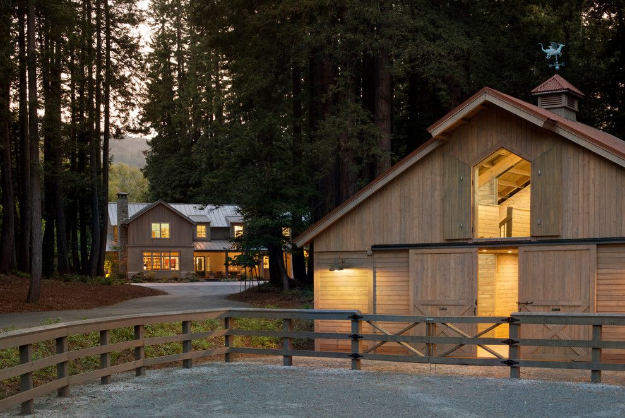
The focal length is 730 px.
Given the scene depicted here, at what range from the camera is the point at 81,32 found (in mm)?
29812

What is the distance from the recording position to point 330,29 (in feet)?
84.3

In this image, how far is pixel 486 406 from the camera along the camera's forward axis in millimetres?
9688

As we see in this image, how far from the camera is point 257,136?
3109cm

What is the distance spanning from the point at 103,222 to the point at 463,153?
1100 inches

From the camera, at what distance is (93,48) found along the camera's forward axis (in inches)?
1172

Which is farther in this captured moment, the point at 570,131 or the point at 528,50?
the point at 528,50

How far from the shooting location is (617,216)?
1488cm

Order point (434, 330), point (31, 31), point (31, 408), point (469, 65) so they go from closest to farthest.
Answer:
1. point (31, 408)
2. point (434, 330)
3. point (31, 31)
4. point (469, 65)

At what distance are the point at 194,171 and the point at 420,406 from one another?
2202 inches

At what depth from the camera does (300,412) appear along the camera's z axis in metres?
9.35

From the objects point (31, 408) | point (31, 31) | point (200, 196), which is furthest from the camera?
point (200, 196)

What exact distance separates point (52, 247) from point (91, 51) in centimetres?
1220

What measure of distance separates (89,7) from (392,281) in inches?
932

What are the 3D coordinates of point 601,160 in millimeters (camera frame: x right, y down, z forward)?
(5979, -1000, 15125)

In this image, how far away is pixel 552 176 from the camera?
51.6ft

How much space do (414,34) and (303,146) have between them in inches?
228

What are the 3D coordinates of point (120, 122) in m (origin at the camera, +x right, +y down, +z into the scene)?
(-10.20, -4.62, 38.91)

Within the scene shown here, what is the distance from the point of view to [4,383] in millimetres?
11758

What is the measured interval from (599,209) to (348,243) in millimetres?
6200

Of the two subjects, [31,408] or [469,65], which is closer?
[31,408]

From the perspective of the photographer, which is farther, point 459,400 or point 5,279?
point 5,279

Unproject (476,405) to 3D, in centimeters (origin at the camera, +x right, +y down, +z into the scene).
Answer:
(220, 263, 978)
